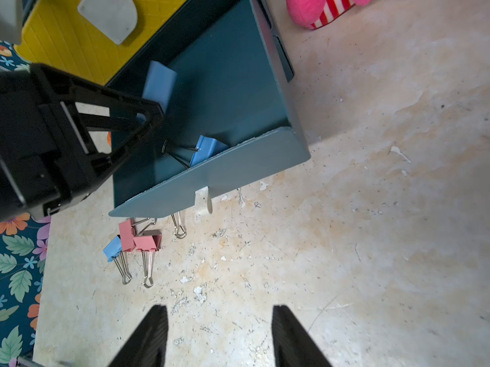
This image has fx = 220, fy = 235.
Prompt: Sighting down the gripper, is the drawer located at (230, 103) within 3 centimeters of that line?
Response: No.

